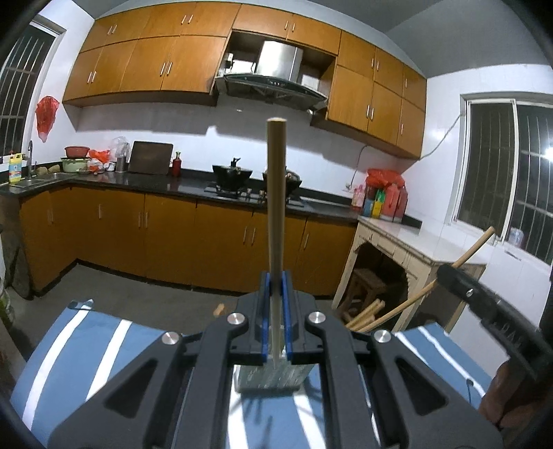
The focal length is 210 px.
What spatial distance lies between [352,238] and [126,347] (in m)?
1.590

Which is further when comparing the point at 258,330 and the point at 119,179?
the point at 119,179

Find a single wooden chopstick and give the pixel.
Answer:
(277,193)

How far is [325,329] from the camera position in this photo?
72 millimetres

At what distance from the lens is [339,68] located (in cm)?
136.8

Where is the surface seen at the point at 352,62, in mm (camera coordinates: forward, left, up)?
(1358, -666, 1420)

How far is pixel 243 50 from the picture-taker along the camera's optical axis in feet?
4.843

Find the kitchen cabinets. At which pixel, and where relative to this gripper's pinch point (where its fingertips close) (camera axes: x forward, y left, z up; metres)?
(166, 231), offset (1.208, 0.761, -0.011)

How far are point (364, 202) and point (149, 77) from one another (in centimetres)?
227.3

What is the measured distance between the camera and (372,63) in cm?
137.7

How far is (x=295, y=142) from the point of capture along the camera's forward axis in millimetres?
1872

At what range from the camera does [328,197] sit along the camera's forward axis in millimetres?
2064

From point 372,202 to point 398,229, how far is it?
68.5 centimetres

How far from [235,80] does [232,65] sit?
53.2 centimetres

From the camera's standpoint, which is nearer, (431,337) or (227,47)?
(431,337)

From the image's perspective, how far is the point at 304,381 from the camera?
1.188 ft

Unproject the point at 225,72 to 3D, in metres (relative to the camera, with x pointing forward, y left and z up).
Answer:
(1.511, 0.455, 1.384)

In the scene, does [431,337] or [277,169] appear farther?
[431,337]

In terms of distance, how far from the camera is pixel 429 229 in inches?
62.82
